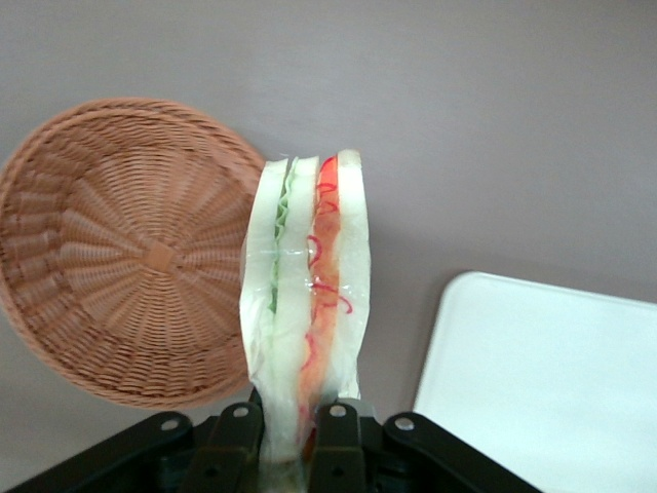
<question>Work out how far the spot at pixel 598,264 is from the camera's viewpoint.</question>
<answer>41.5 centimeters</answer>
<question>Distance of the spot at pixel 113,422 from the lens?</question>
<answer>45.7 centimeters</answer>
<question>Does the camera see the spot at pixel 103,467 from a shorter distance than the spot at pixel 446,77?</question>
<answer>yes</answer>
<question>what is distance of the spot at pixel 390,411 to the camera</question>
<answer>45.2 centimeters</answer>
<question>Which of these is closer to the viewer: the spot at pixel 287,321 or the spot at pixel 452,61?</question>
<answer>the spot at pixel 287,321</answer>
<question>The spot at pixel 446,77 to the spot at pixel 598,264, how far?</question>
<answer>25.1 centimeters</answer>
